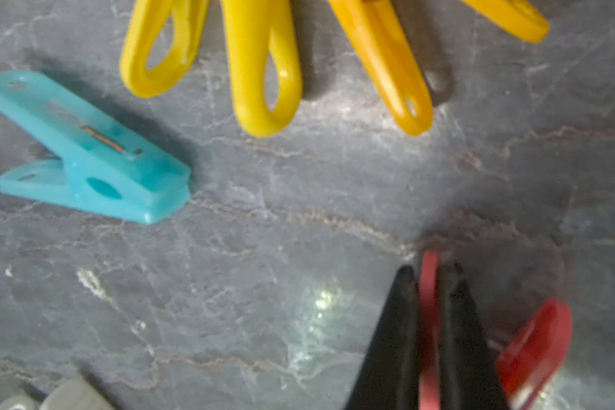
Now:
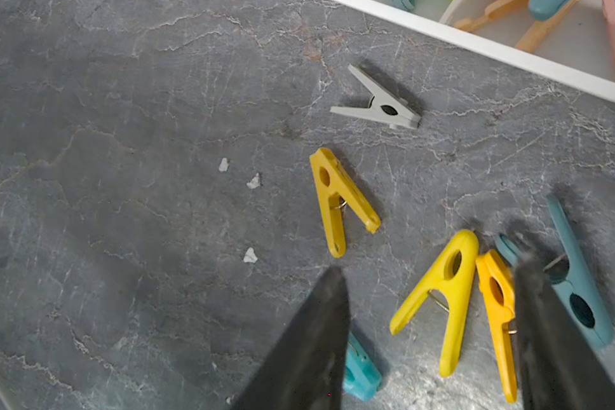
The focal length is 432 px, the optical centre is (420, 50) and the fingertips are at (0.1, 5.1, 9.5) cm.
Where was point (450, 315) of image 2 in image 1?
[229, 10]
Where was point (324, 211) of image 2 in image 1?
out of view
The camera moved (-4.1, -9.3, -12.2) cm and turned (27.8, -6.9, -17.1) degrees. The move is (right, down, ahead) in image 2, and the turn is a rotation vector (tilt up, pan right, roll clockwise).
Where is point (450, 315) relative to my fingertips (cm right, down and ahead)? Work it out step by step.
Match in image 1: (229, 10)
Lens distortion: small
With the camera's turn undone = (229, 10) rotated by (-27.8, 6.9, 17.1) degrees = (270, 173)
Parallax in x = 270 - 450 = -180 px
Pixels from centre = 270 - 420 = -150 px
Depth = (focal length · move right - pixels from centre · move ahead) / parallax = (432 · (-4.1) - (-150) · (-12.2)) / (-180) = (-1771.2 - 1830) / (-180) = -3601.2 / (-180) = 20.0 cm
Right of the camera ≈ 1.4 cm
Down from the camera ≈ 11.5 cm
Offset = (right, down, depth) - fingertips = (1.4, 11.5, 20.0) - (0.1, 5.1, 9.5) = (1.3, 6.4, 10.5) cm
Between the fingers? no
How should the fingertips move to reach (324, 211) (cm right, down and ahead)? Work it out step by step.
Match in image 1: out of view, so can't triangulate
Depth ≈ 24.2 cm
Right of the camera ≈ -5.4 cm
Down from the camera ≈ 8.5 cm
Offset = (right, down, depth) - fingertips = (-5.4, 8.5, 24.2) - (0.1, 5.1, 9.5) = (-5.5, 3.4, 14.7) cm
Between the fingers? no
